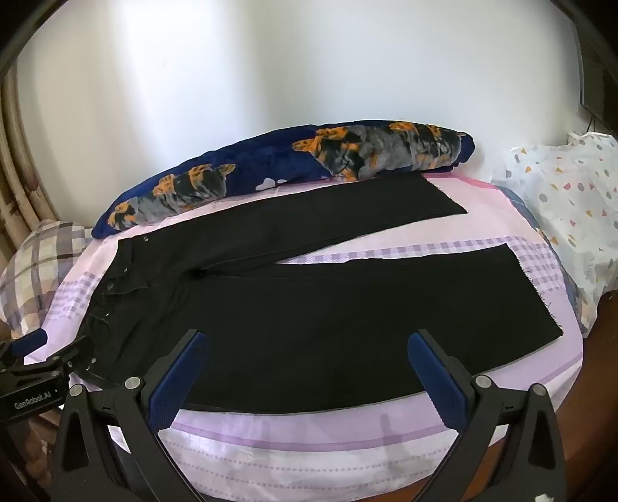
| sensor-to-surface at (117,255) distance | 0.424 metres |
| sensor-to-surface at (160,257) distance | 0.398 metres |
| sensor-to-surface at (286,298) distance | 0.303 metres |
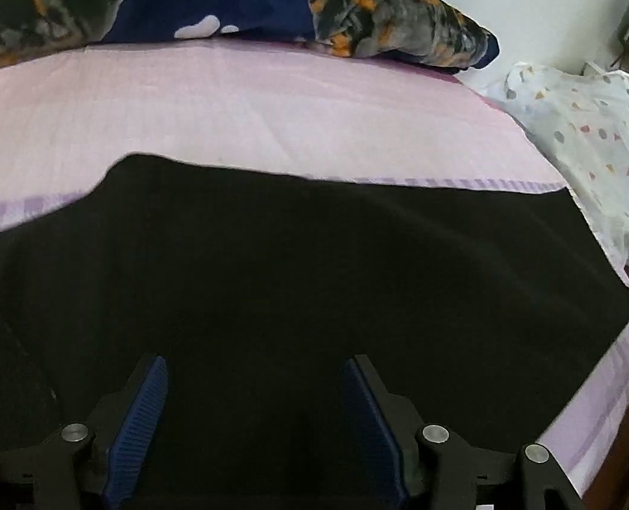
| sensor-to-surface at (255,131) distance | 0.271 metres |
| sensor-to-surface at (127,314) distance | 0.149 metres |
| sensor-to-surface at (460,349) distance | 0.205 metres |
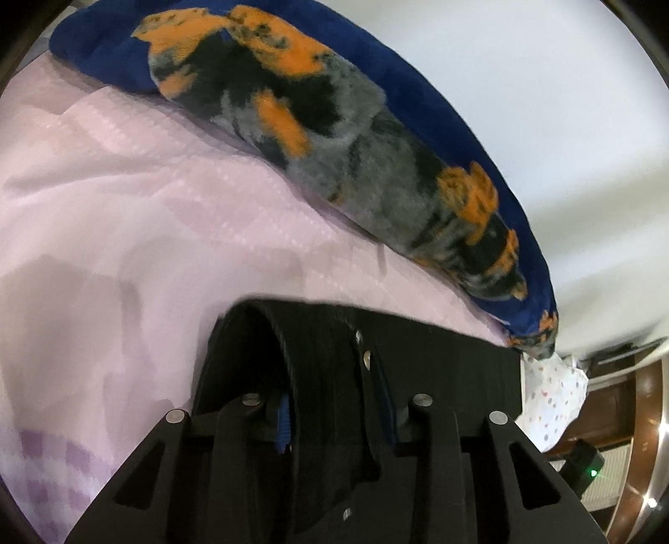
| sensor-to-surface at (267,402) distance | 0.082 metres |
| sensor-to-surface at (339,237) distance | 0.172 metres |
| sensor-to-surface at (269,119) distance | 0.111 metres |
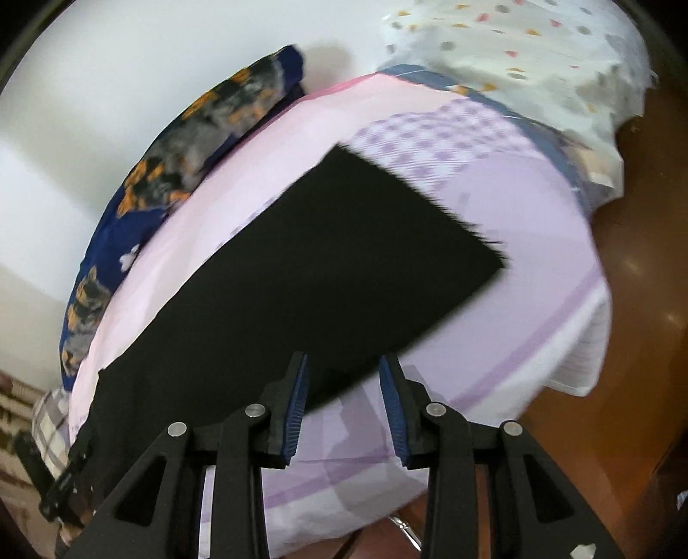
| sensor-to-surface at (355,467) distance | 0.128 metres |
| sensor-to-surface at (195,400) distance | 0.193 metres |
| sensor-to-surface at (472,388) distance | 0.122 metres |
